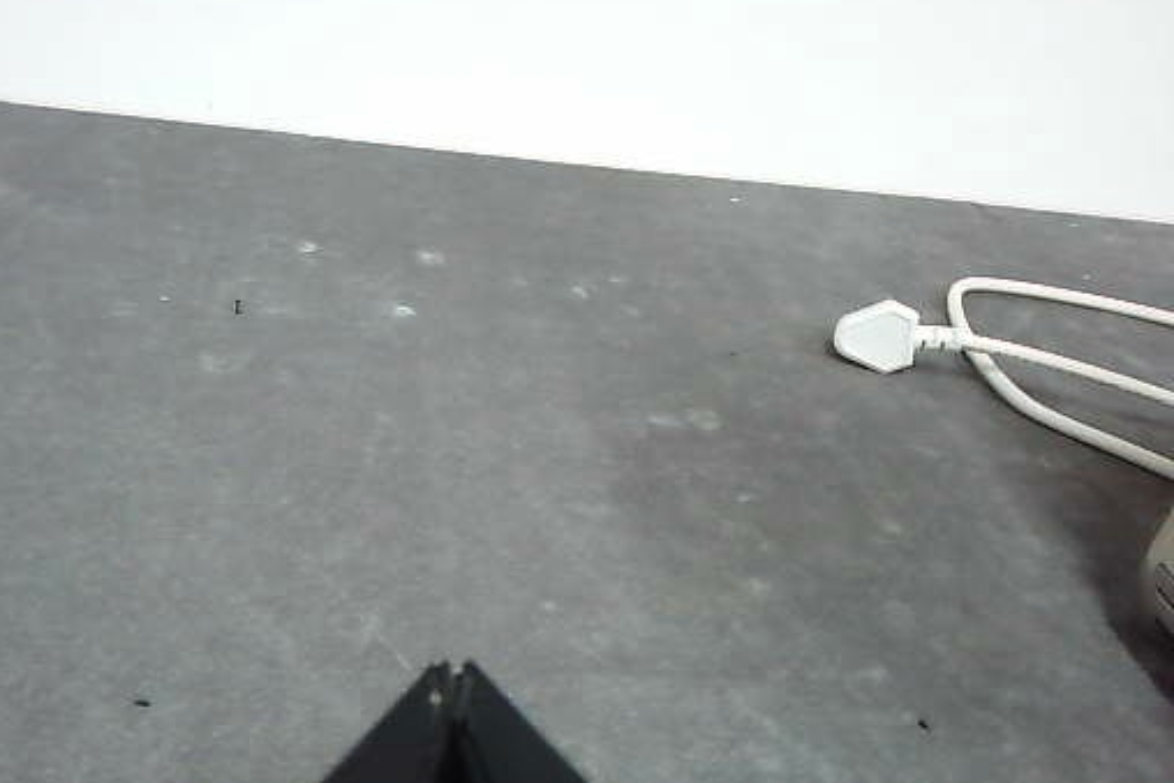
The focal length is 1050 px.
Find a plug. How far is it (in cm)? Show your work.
Pixel: (874, 336)
Edge pixels: (840, 320), (917, 346)
Apparent span = √((917 - 840)² + (346 - 320)²) = 81 px
Physical span ≈ 3.7 cm
Depth = focal length × physical span / apparent span = 1050 × 3.7 / 81 = 48.0 cm
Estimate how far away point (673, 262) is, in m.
0.594
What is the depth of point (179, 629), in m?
0.300
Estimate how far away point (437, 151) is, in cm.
71.0
